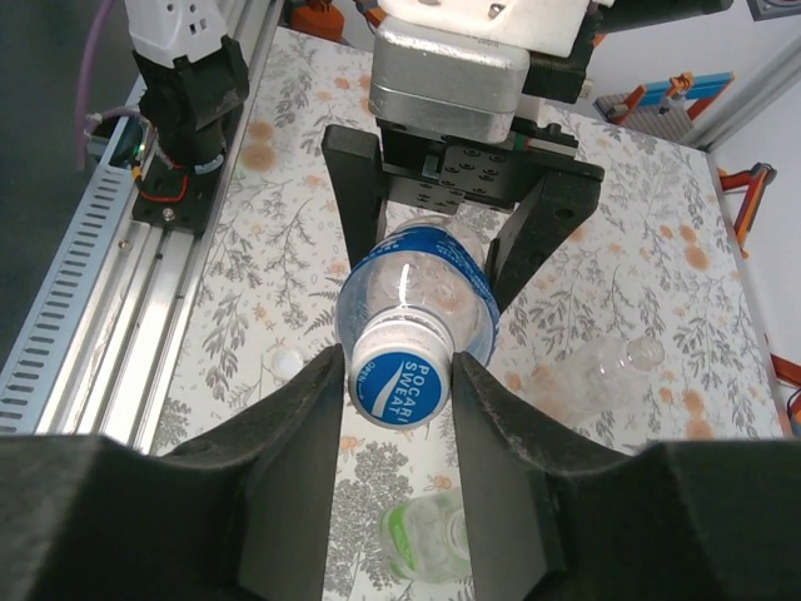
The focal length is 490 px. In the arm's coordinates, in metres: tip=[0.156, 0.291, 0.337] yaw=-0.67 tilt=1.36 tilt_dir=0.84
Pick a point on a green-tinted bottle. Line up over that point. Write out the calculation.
Green-tinted bottle: at (432, 545)
Where the gripper would land: (397, 361)
Gap right in the image ≈ 0.084 m
Gap up in the image ≈ -0.046 m
Image right, in the arm's axes = (cos(yaw), sin(yaw)) = (cos(-0.67), sin(-0.67)) = (0.784, -0.621)
Image up, in the arm's axes = (-sin(yaw), cos(yaw)) = (0.621, 0.784)
Move = gap right × image right + gap up × image up = 0.084 × (0.784, -0.621) + (-0.046) × (0.621, 0.784) = (0.037, -0.088) m
Goal = tip + move = (0.156, 0.291) + (0.037, -0.088) = (0.193, 0.203) m
Distance to move = √(0.037² + (-0.088)²) = 0.095 m
Already lined up (within 0.02 m)? 0.095 ≥ 0.02, so no
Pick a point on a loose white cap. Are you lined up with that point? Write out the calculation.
Loose white cap: at (285, 363)
Where the gripper would land: (397, 361)
Gap right in the image ≈ -0.018 m
Gap up in the image ≈ 0.112 m
Image right, in the arm's axes = (cos(yaw), sin(yaw)) = (cos(-0.67), sin(-0.67)) = (0.784, -0.621)
Image up, in the arm's axes = (-sin(yaw), cos(yaw)) = (0.621, 0.784)
Move = gap right × image right + gap up × image up = -0.018 × (0.784, -0.621) + 0.112 × (0.621, 0.784) = (0.055, 0.099) m
Goal = tip + move = (0.156, 0.291) + (0.055, 0.099) = (0.211, 0.390) m
Distance to move = √(0.055² + 0.099²) = 0.113 m
Lined up (within 0.02 m)? 0.113 ≥ 0.02, so no
